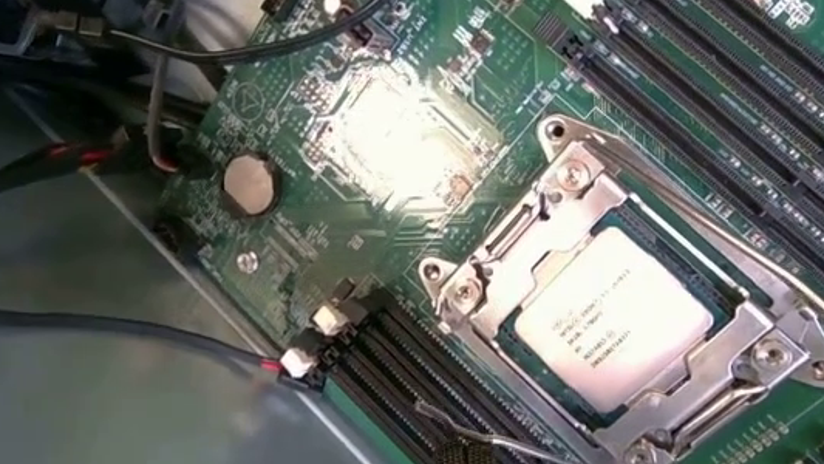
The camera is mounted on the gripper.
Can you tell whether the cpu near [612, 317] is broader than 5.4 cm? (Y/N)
N
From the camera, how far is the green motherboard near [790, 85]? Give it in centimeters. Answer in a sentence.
Along the camera's viewing axis, the green motherboard near [790, 85] is 14.5 cm out.
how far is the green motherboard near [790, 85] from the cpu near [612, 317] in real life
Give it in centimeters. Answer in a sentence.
Measured in 3D, the distance from the cpu near [612, 317] to the green motherboard near [790, 85] is 7.1 cm.
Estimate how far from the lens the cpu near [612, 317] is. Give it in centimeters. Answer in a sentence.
Along the camera's viewing axis, the cpu near [612, 317] is 16.5 cm out.
